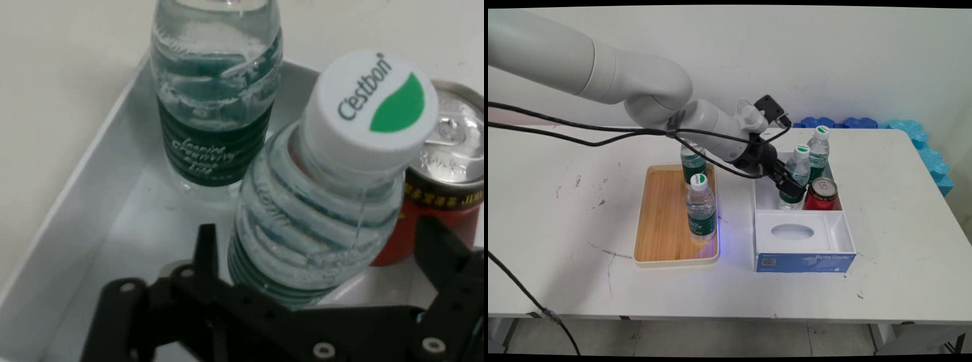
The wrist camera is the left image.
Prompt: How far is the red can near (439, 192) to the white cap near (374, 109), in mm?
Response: 95 millimetres.

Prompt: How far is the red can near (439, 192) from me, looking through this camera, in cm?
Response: 18.9 centimetres.

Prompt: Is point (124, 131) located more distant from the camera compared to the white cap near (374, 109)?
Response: Yes.

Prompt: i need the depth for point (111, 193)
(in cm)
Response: 26.7 centimetres.

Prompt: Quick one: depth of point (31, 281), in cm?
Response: 21.0 centimetres.

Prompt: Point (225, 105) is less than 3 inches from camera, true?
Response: No.

